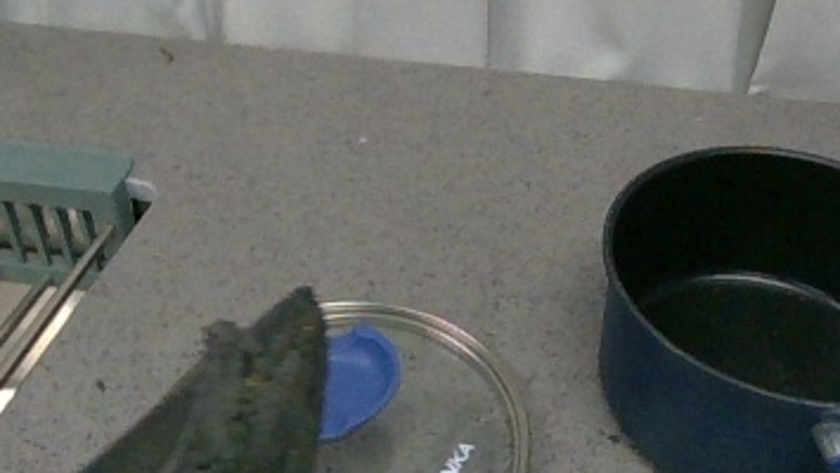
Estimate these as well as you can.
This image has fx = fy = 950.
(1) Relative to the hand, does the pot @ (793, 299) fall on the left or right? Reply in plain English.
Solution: From the hand's current position, the pot @ (793, 299) is to the right.
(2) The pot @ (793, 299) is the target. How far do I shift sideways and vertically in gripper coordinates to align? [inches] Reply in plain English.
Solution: To line the gripper up with the pot @ (793, 299) in its own frame, it should move 4.9 in right and 10.3 in down.
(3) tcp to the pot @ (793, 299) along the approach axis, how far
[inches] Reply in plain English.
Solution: Only counting the approach direction, the pot @ (793, 299) is forward of the fingertip plane by 12.8 in.
